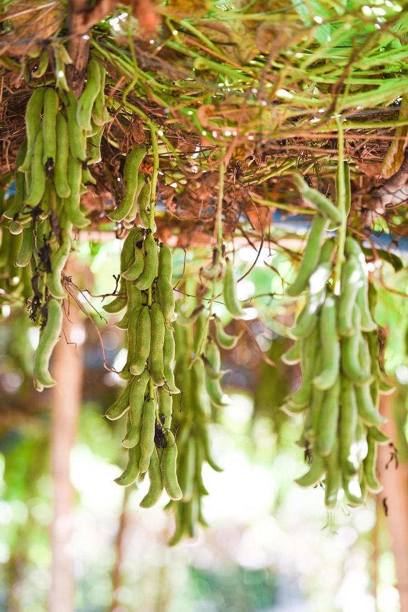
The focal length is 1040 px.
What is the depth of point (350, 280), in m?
1.01
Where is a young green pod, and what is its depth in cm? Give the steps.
Position in the image: (328, 346)
Endpoints: (325, 389), (329, 295)
Size in pixels = √((329 − 325)² + (389 − 295)²) = 94 px
Real size ≈ 8.9 cm
Depth = focal length × real size ÷ size in pixels = 1040 × 8.9 ÷ 94 = 98.5 cm
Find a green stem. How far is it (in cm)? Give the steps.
Position in the image: (340, 205)
Endpoints: (337, 294), (341, 118)
Size in pixels = √((341 − 337)² + (294 − 118)²) = 176 px
Real size ≈ 18.0 cm
Depth = focal length × real size ÷ size in pixels = 1040 × 18.0 ÷ 176 = 106.4 cm
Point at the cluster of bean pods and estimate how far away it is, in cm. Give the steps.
Position in the image: (337, 368)
Endpoints: (320, 193), (347, 503)
Size in pixels = √((347 − 320)² + (503 − 193)²) = 311 px
Real size ≈ 30.0 cm
Depth = focal length × real size ÷ size in pixels = 1040 × 30.0 ÷ 311 = 100.3 cm
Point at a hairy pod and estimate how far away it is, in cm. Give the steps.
Position in the image: (47, 344)
Endpoints: (40, 386), (56, 300)
Size in pixels = √((56 − 40)² + (386 − 300)²) = 87 px
Real size ≈ 8.9 cm
Depth = focal length × real size ÷ size in pixels = 1040 × 8.9 ÷ 87 = 106.4 cm
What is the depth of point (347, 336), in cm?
100.1
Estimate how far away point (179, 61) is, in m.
1.15
